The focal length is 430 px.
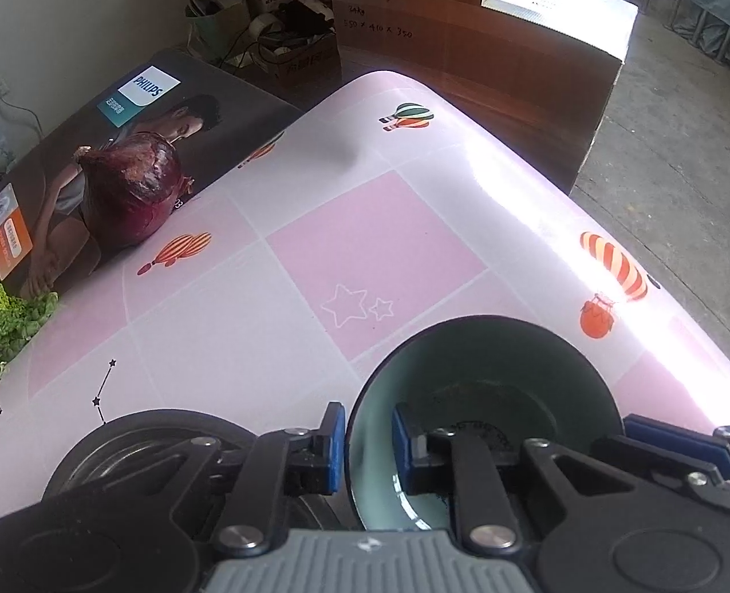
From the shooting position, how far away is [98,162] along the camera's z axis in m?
0.28

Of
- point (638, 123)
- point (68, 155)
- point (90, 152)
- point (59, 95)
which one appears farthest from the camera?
point (59, 95)

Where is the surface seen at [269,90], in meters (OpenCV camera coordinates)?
(-0.273, -0.593, 1.104)

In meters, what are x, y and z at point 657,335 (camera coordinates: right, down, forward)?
(0.178, 0.022, 0.215)

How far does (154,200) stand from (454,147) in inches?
9.23

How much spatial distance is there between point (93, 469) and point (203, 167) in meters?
0.30

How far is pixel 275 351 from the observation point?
230 millimetres

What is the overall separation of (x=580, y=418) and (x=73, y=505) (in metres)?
0.17

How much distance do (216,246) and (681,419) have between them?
1.016ft

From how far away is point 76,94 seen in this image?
3.724ft

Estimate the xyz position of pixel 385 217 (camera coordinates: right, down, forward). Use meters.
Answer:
(0.013, -0.050, 0.267)

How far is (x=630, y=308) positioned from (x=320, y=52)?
1.15 m

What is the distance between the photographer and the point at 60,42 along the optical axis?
95.9cm

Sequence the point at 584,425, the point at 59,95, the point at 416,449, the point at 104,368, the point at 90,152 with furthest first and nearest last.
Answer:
the point at 59,95
the point at 90,152
the point at 104,368
the point at 584,425
the point at 416,449

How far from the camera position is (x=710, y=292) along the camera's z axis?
0.73 meters

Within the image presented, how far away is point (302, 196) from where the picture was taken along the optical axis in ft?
0.92

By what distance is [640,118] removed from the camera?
1.00 meters

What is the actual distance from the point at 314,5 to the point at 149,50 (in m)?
0.64

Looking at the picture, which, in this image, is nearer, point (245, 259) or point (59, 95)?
point (245, 259)

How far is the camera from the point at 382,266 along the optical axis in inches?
9.86

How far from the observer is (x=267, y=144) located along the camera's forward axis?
360 mm

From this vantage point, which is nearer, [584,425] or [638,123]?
[584,425]

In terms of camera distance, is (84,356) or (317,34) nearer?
(84,356)
